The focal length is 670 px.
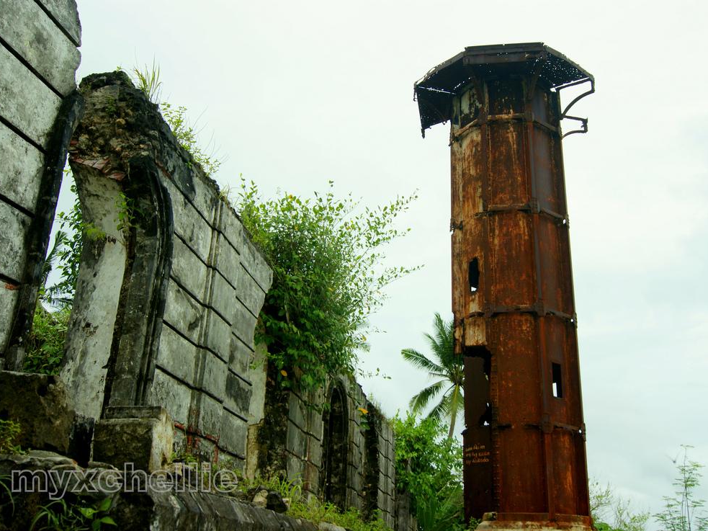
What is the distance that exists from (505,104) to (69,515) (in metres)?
9.07

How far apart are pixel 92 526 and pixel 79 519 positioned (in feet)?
0.21

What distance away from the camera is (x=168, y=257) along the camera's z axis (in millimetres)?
5010

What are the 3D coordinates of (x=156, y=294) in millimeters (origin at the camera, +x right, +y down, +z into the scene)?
(-1441, 210, 4897)

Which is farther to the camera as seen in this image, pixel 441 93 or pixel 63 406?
pixel 441 93

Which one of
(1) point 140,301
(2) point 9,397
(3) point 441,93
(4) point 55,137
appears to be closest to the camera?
(2) point 9,397

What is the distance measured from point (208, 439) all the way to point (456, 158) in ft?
21.9

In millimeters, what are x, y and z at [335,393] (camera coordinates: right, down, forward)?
(-329, 2241, 11760)

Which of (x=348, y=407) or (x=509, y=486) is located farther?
(x=348, y=407)

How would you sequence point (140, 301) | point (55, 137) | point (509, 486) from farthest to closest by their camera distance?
point (509, 486) → point (140, 301) → point (55, 137)

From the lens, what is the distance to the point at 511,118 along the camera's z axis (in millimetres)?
10179

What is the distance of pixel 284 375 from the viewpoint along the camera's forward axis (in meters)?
8.13

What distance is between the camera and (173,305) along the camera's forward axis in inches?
202

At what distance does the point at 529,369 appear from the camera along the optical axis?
8976mm

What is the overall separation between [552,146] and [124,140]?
24.2ft

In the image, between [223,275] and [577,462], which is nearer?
[223,275]

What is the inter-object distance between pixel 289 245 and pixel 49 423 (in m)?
5.51

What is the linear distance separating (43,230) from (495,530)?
6.90m

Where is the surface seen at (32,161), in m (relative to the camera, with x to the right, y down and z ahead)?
(-1.73, -0.56, 3.61)

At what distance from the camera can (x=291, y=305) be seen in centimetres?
808

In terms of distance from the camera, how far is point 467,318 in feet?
31.9

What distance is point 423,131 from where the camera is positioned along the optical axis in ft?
40.6

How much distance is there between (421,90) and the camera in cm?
1159
